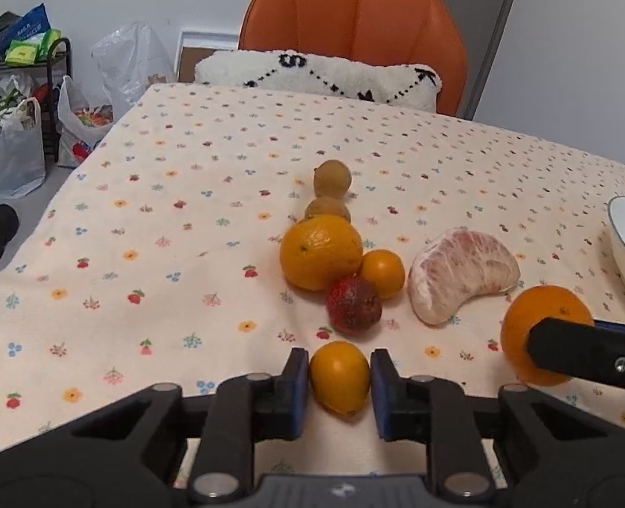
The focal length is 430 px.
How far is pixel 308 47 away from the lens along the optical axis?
0.788m

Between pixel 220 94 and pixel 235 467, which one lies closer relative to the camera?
pixel 235 467

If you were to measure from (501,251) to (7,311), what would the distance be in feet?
0.900

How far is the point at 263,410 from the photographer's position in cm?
10.0

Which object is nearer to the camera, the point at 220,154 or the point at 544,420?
the point at 544,420

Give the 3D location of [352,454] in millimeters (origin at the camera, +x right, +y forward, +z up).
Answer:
(14, 148, -75)

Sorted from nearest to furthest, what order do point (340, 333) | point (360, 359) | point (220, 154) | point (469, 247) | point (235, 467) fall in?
point (235, 467)
point (360, 359)
point (340, 333)
point (469, 247)
point (220, 154)

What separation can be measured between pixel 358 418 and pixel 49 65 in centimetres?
177.8

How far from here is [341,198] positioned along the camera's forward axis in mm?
289

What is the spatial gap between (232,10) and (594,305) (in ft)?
5.708

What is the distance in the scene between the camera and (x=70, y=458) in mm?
60

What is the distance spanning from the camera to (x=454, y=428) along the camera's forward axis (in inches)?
3.02

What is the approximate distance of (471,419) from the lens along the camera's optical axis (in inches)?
3.16

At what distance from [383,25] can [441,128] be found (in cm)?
50.5

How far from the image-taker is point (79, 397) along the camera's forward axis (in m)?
0.143

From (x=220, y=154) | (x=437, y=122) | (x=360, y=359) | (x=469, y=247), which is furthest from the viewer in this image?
(x=437, y=122)

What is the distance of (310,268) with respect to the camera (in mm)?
197

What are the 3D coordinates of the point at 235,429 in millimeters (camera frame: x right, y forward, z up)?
(-16, 80, -35)

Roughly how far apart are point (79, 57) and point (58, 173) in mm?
521

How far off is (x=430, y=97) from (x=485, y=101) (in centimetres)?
125.1

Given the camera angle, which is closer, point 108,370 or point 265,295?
point 108,370

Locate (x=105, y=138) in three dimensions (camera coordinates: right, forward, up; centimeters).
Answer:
(-16.5, 30.4, 9.1)

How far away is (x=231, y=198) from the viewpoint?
269 millimetres
